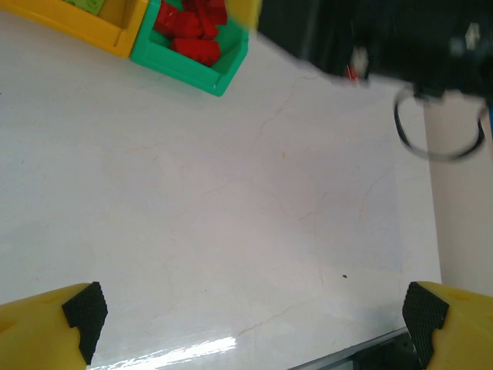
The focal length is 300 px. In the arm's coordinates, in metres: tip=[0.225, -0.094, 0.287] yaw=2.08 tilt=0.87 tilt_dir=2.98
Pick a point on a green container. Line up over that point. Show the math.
Green container: pixel (151, 53)
Spot straight below the gripper: (96, 262)
Error right in the picture: about 0.030 m
Error up in the picture: about 0.227 m
Picture right, in the arm's axes = (cos(yaw), sin(yaw)) = (cos(2.08), sin(2.08)) = (-0.487, 0.873)
Picture up, in the arm's axes = (-sin(yaw), cos(yaw)) = (-0.873, -0.487)
Move = error right * picture right + error up * picture up = 0.030 * (-0.487, 0.873) + 0.227 * (-0.873, -0.487) = (-0.213, -0.084) m
New position = tip + move = (0.225, -0.094) + (-0.213, -0.084) = (0.012, -0.178) m
Distance to move = sqrt((-0.213)^2 + (-0.084)^2) = 0.229 m
Lined up to begin with (within 0.02 m)? 0.229 >= 0.02, so no
